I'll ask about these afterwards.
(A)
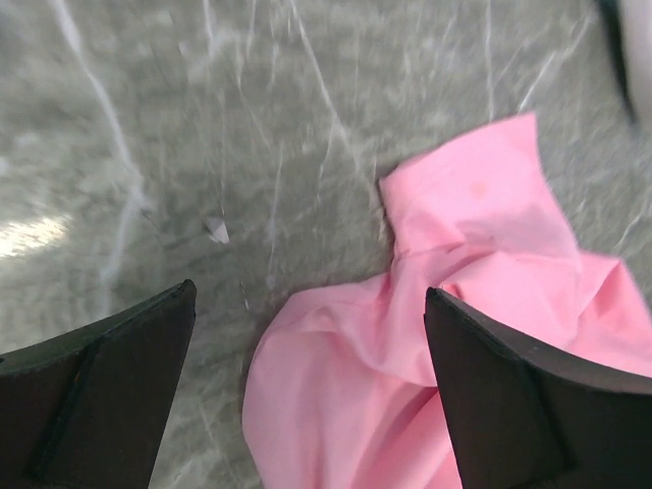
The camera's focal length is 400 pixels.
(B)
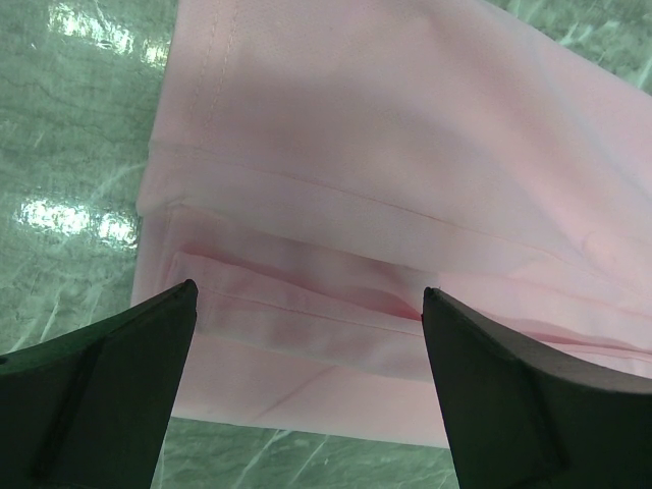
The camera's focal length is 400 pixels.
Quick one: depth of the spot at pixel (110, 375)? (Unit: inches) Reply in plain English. Measured from the camera, the spot at pixel (110, 375) is 3.6 inches away.
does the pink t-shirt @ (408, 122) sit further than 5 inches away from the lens yes
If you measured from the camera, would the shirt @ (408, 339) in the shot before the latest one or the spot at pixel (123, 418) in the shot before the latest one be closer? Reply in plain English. Comparing the shirt @ (408, 339) in the shot before the latest one with the spot at pixel (123, 418) in the shot before the latest one, the nearer to the camera is the spot at pixel (123, 418) in the shot before the latest one.
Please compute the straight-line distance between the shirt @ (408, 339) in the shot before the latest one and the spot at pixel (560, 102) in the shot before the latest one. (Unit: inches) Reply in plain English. The actual distance between the shirt @ (408, 339) in the shot before the latest one and the spot at pixel (560, 102) in the shot before the latest one is close to 9.7 inches.
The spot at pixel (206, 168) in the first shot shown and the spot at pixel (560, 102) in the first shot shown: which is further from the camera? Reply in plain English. Checking the spot at pixel (206, 168) in the first shot shown against the spot at pixel (560, 102) in the first shot shown, the farther from the camera turns out to be the spot at pixel (560, 102) in the first shot shown.
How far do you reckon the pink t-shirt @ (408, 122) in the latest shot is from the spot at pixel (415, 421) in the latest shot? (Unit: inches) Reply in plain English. Going straight from the pink t-shirt @ (408, 122) in the latest shot to the spot at pixel (415, 421) in the latest shot covers 6.8 inches.
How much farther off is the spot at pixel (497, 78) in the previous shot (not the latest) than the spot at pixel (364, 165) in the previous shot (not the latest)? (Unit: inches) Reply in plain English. From the viewpoint, the spot at pixel (497, 78) in the previous shot (not the latest) is farther than the spot at pixel (364, 165) in the previous shot (not the latest) by approximately 2.0 inches.
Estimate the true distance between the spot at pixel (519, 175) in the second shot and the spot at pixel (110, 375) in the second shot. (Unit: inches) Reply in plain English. The real-world distance between the spot at pixel (519, 175) in the second shot and the spot at pixel (110, 375) in the second shot is approximately 7.6 inches.
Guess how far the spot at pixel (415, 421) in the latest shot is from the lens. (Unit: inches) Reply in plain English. Along the camera's viewing axis, the spot at pixel (415, 421) in the latest shot is 9.4 inches out.
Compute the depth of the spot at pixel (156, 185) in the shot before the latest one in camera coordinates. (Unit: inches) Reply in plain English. From where the picture was taken, the spot at pixel (156, 185) in the shot before the latest one is about 7.2 inches away.
